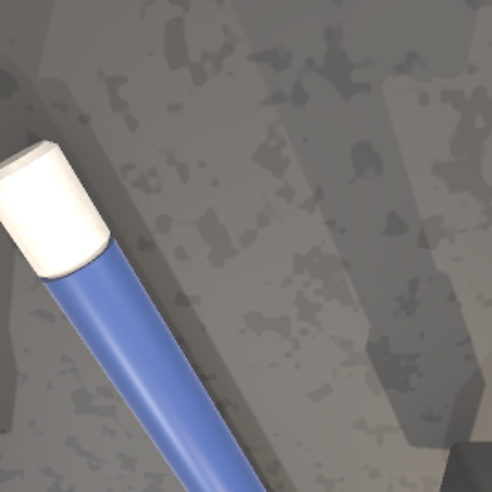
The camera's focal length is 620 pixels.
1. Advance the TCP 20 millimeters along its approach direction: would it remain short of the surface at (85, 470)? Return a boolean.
false
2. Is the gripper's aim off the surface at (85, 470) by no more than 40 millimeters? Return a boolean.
true
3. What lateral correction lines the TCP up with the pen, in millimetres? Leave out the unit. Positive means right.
-6
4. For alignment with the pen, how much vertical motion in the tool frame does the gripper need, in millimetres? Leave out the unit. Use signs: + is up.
+16
